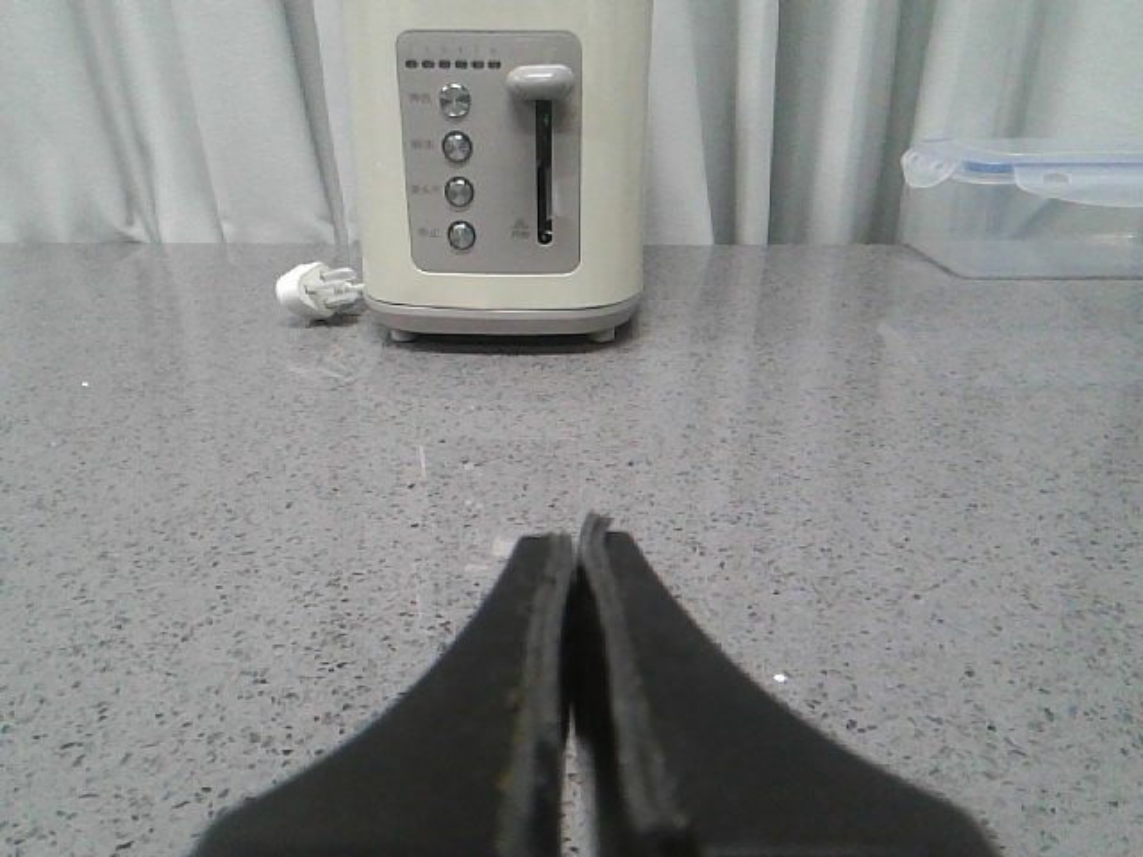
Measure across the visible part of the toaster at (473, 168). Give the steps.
Physical size ≈ 13.8 cm
Edges: (355, 164), (641, 174)
Size in pixels = √((641 - 355)² + (174 - 164)²) = 286 px
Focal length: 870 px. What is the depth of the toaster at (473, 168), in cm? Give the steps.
Depth = focal length · physical size / size in pixels = 870 · 13.8 / 286 = 42.0 cm
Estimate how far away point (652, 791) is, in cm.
6.3
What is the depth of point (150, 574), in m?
0.274
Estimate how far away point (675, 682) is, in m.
0.079
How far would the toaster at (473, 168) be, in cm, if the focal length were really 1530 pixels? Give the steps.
Depth = focal length · physical size / size in pixels = 1530 · 13.8 / 286 = 73.8 cm
